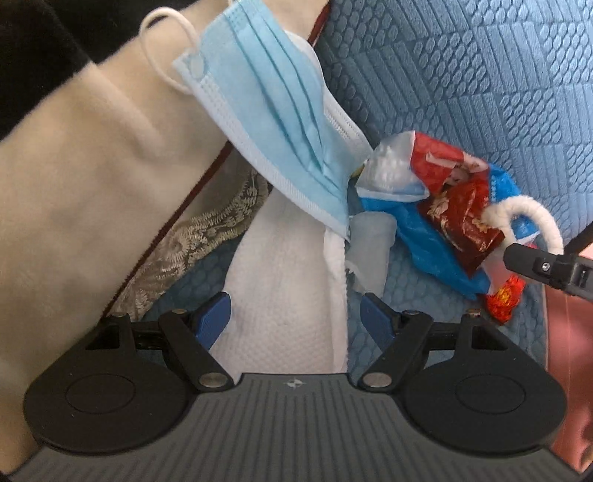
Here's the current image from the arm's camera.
Question: Estimate the camera's range to the beige cloth at (x=74, y=185).
Answer: 6.6 centimetres.

Question: Find the depth of the spot at (x=388, y=56).
Answer: 19.7 centimetres.

Question: depth check: the white quilted tissue at (x=285, y=297) vs the spot at (x=416, y=97), which is farther
Answer: The spot at (x=416, y=97).

Question: Need the farther of the spot at (x=270, y=100) and the spot at (x=437, y=186) from the camera.
Answer: The spot at (x=437, y=186).

Question: So how far is the light blue face mask at (x=274, y=122) from the white quilted tissue at (x=285, y=297)?
Answer: 10.4 centimetres.

Question: Let me check the distance from the spot at (x=437, y=186) to the spot at (x=388, y=56).
Answer: 12.2 centimetres.

